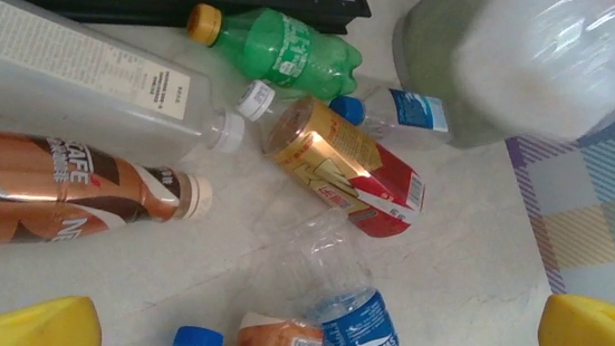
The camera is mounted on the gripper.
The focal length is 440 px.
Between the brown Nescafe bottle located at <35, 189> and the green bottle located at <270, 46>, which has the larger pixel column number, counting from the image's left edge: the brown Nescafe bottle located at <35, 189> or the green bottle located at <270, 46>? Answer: The green bottle
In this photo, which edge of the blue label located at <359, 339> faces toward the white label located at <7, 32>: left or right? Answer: Left
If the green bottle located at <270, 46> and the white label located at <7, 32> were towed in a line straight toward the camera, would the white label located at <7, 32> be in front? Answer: Yes
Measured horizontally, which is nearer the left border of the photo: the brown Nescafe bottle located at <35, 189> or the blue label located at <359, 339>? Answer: The brown Nescafe bottle
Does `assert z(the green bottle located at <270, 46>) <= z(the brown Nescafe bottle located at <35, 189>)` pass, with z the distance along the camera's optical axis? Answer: No
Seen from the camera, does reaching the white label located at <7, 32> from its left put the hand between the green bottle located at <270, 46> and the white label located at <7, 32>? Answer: No
